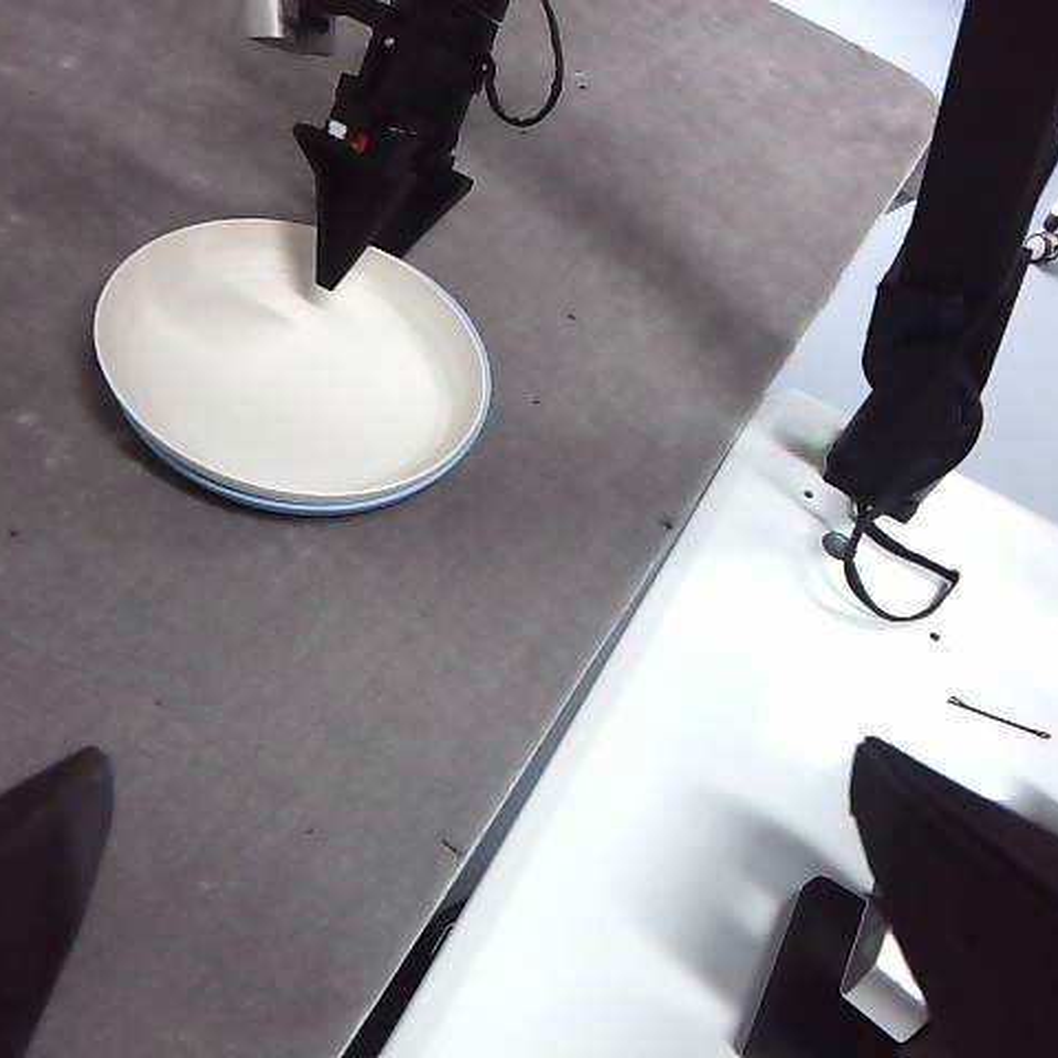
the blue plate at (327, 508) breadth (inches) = 8
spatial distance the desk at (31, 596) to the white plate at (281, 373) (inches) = 7
